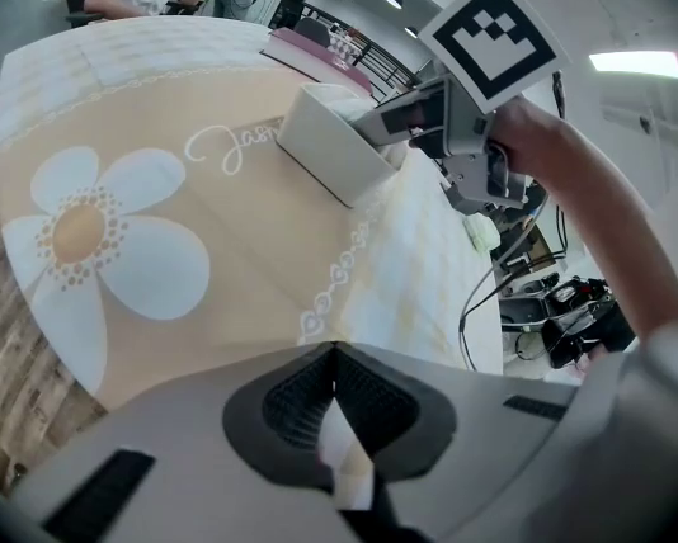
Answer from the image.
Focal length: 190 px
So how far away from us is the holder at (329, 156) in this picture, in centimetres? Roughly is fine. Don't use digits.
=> Seventeen centimetres
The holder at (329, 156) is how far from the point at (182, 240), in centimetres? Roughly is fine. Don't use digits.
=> Fifteen centimetres
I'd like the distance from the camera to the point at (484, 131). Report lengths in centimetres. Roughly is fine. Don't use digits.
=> Nine centimetres
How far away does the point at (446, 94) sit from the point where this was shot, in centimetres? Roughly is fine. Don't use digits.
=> Eight centimetres
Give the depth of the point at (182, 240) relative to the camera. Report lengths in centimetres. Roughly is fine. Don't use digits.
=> Ten centimetres
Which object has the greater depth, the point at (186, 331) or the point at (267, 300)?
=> The point at (267, 300)
